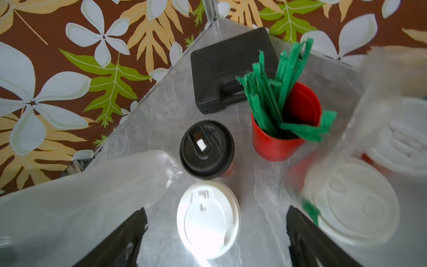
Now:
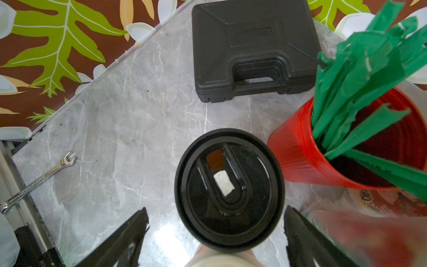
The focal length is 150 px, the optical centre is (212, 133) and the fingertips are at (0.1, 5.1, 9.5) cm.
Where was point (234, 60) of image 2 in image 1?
[219, 82]
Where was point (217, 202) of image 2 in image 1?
[198, 154]
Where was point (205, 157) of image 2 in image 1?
[192, 134]
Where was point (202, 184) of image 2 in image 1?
[191, 146]
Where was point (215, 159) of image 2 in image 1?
[197, 134]
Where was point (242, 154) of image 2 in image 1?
[210, 130]
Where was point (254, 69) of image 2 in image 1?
[235, 86]
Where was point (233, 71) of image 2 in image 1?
[219, 89]
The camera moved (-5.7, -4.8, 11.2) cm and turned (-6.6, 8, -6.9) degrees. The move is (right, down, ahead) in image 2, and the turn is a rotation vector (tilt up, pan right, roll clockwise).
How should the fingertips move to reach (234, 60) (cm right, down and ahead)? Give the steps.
In image 1: (219, 82)
Lens distortion: small
With the camera's turn undone = (219, 82) rotated by (6.6, -8, 6.9) degrees = (205, 62)
Disparity in x = 205 − 234 = -29 px
Pixels from centre = 205 − 212 = -7 px
Depth = (focal length × move right − pixels from centre × move ahead) ÷ disparity = (150 × (-5.7) − (-7) × 11.2) ÷ (-29) = (-855 − (-78.4)) ÷ (-29) = -776.6 ÷ (-29) = 26.8 cm
Right of the camera ≈ 3.9 cm
Down from the camera ≈ -12.0 cm
From the fingertips = (right, down, depth) − fingertips = (3.9, -12.0, 26.8) − (0.1, 5.1, 9.5) = (3.8, -17.1, 17.3) cm
Between the fingers? no
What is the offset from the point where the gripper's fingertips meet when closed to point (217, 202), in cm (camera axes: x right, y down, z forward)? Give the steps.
In image 1: (198, 154)
Lens distortion: small
With the camera's turn undone = (198, 154) rotated by (6.6, -8, 6.9) degrees = (175, 134)
Disparity in y = 134 − 202 = -68 px
Pixels from centre = 134 − 133 = 1 px
Depth = (focal length × move down − pixels from centre × move ahead) ÷ disparity = (150 × (-4.8) − 1 × 11.2) ÷ (-68) = (-720 − 11.2) ÷ (-68) = -731.2 ÷ (-68) = 10.8 cm
Right of the camera ≈ 0.4 cm
Down from the camera ≈ 4.7 cm
From the fingertips = (right, down, depth) − fingertips = (0.4, 4.7, 10.8) − (0.1, 5.1, 9.5) = (0.3, -0.4, 1.3) cm
Between the fingers? maybe
